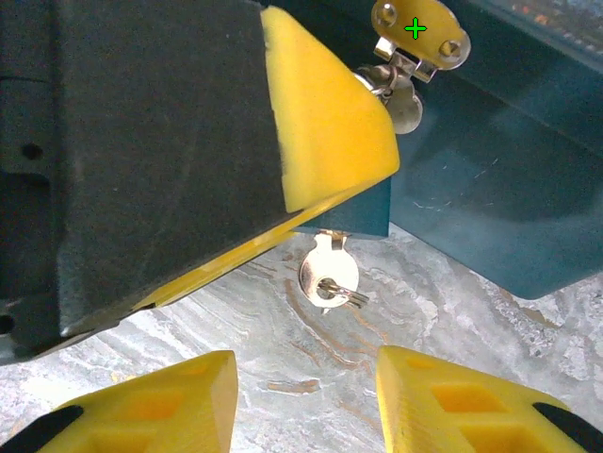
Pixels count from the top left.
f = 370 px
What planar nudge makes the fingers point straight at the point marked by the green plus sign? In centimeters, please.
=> 2.4 cm right, then 7.7 cm up
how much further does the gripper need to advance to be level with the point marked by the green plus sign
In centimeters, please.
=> 2.3 cm
